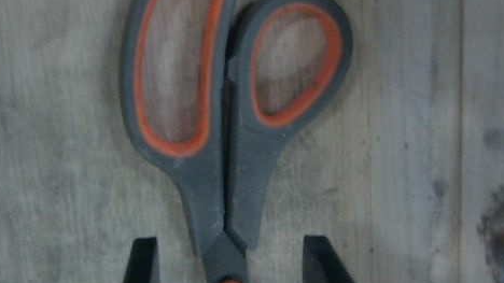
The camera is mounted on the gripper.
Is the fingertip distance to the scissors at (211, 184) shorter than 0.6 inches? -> no
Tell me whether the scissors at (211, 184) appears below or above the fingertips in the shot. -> above
